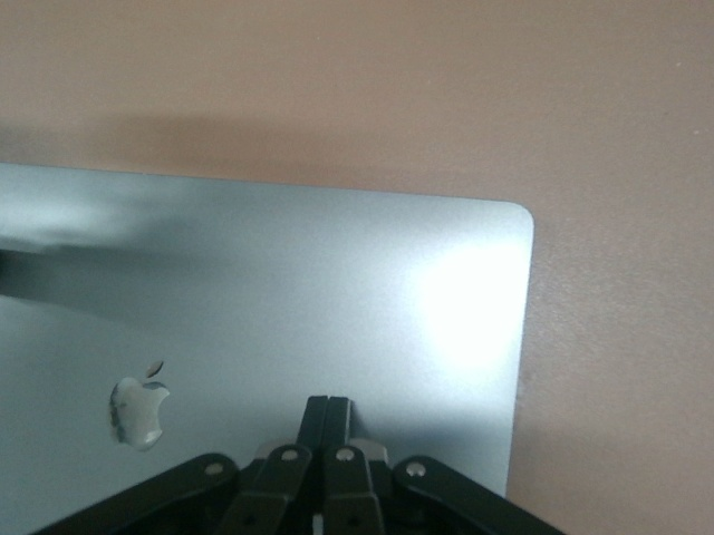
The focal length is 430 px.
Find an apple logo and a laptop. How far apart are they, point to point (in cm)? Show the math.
Apple logo: at (135, 400), depth ≈ 17.9 cm
Laptop: at (229, 300), depth ≈ 18.0 cm
Difference across the image ≈ 5.7 cm
Depth difference = 18.0 − 17.9 = 0.1 cm
Straight-line distance = √(difference across the image² + depth difference²) = √(5.7² + 0.1²) = 5.7 cm
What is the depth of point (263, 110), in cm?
21.9
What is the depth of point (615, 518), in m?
0.14
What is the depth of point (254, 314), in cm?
17.7
